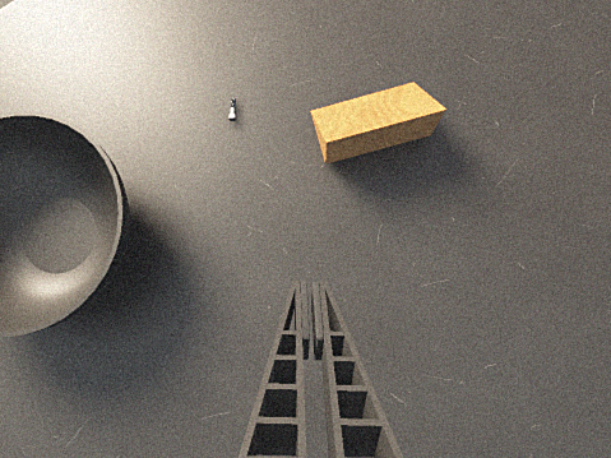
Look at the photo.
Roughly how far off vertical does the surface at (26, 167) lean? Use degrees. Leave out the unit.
44
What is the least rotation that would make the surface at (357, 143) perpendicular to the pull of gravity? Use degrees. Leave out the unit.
90
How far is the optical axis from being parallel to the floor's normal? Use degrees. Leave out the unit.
12
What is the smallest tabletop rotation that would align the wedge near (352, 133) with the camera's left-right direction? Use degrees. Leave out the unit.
15
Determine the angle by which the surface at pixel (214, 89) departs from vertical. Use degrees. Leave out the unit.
90
